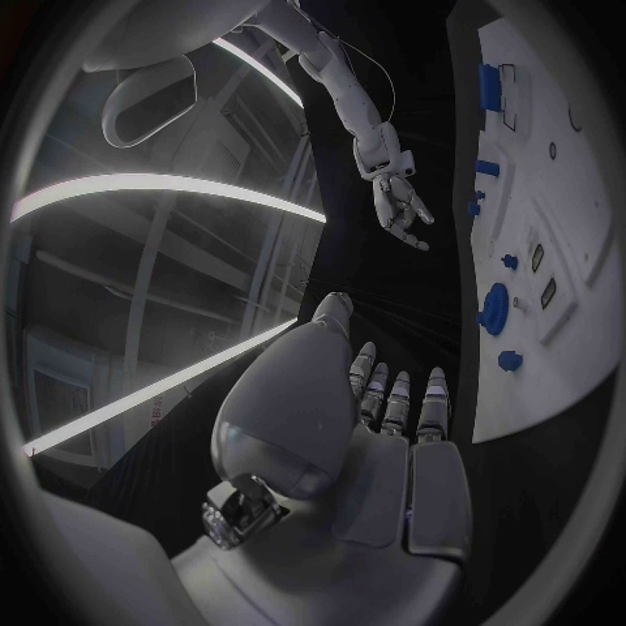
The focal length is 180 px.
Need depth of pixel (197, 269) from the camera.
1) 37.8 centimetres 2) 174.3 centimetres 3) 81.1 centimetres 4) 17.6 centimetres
2) 174.3 centimetres
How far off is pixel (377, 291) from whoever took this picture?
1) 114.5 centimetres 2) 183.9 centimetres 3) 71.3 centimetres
1) 114.5 centimetres
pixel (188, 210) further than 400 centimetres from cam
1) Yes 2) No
2) No
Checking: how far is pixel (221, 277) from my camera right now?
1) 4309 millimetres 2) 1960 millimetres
2) 1960 millimetres
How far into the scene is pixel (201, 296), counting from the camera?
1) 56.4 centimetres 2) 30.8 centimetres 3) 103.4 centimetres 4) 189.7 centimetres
4) 189.7 centimetres
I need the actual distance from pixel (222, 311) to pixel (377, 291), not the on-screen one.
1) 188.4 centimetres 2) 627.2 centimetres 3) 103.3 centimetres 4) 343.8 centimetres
1) 188.4 centimetres
